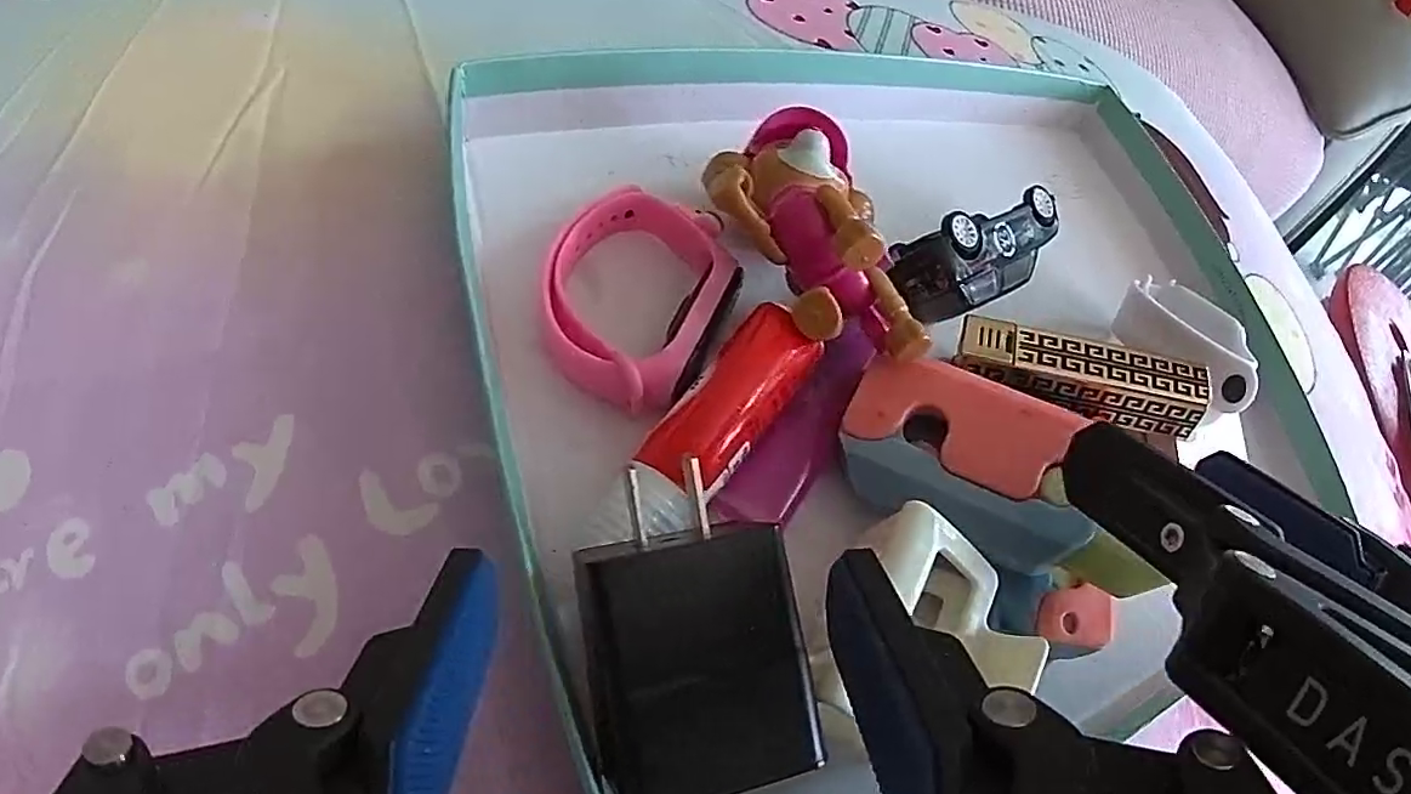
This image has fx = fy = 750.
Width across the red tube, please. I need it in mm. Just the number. 19
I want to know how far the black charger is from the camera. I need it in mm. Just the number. 126
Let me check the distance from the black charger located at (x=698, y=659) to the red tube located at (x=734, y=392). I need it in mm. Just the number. 63
